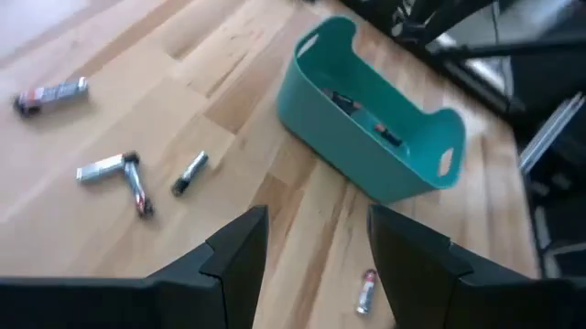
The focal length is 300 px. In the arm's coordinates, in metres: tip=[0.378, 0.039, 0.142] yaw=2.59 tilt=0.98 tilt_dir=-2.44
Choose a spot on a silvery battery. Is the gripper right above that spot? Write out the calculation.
Silvery battery: pixel (35, 99)
Going straight down, the gripper lands at: (226, 289)
Offset right in the picture: about -0.168 m
Offset up in the picture: about 0.124 m
Picture right, in the arm's axes = (cos(yaw), sin(yaw)) = (cos(2.59), sin(2.59)) = (-0.852, 0.524)
Picture up, in the arm's axes = (-sin(yaw), cos(yaw)) = (-0.524, -0.852)
Move = offset right * picture right + offset up * picture up = -0.168 * (-0.852, 0.524) + 0.124 * (-0.524, -0.852) = (0.078, -0.194) m
Target = tip + move = (0.378, 0.039) + (0.078, -0.194) = (0.456, -0.155) m
Distance to move = sqrt(0.078^2 + (-0.194)^2) = 0.209 m
Lined up (within 0.02 m)? 0.209 >= 0.02, so no
